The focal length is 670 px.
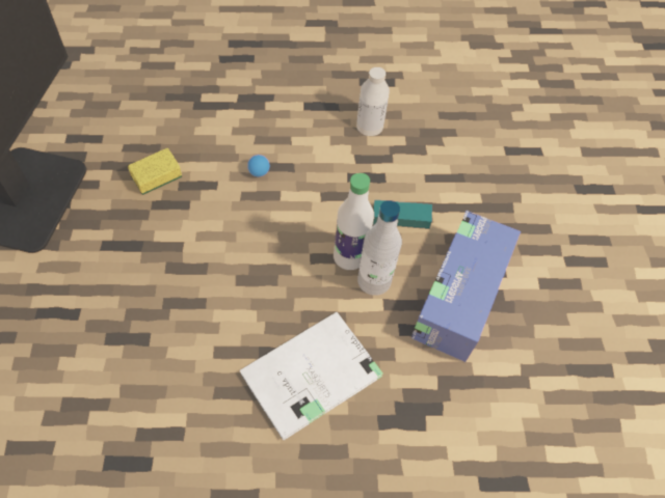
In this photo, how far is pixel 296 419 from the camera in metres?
1.071

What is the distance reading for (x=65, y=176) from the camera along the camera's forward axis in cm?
129.2

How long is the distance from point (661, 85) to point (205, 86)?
0.981 meters

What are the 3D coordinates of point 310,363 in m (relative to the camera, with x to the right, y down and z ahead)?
(-0.037, 0.191, 1.120)

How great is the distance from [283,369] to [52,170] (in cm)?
61.8

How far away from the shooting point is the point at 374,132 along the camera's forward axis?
4.539 feet

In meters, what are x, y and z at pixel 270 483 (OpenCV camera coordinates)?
(-0.095, 0.361, 1.030)

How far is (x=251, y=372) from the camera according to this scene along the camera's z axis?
1.106m

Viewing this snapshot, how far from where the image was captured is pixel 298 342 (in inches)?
44.78

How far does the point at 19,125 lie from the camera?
1182mm

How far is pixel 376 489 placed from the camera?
1036 mm

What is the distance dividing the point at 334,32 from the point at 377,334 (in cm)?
74.7

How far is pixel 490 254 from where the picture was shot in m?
1.156

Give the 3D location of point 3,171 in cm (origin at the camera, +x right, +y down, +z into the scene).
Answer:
(-59.4, -14.0, 118.5)

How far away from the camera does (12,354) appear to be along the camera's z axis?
3.651 ft

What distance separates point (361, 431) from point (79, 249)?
60.6 centimetres

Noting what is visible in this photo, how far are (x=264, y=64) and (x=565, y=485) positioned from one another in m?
1.014
